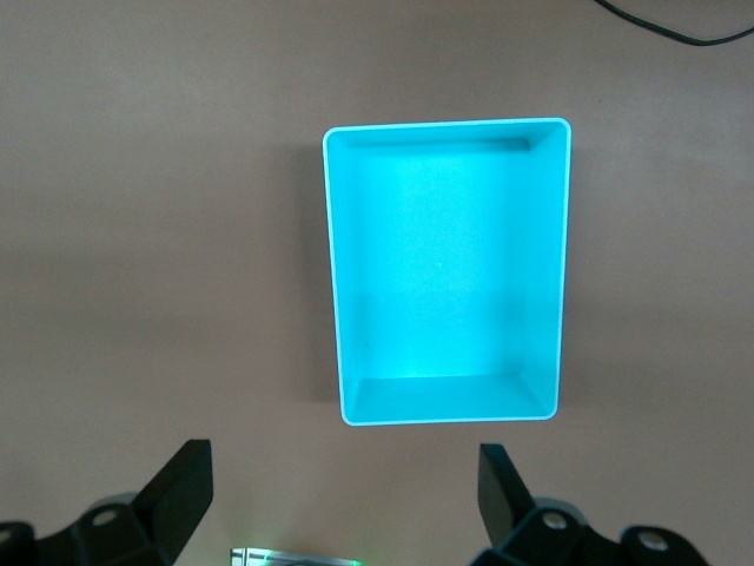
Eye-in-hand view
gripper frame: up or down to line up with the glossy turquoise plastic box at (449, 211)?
up
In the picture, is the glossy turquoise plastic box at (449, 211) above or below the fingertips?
above
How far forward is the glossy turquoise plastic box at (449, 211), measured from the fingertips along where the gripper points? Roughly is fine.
41 cm
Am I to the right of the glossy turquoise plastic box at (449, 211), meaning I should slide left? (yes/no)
no
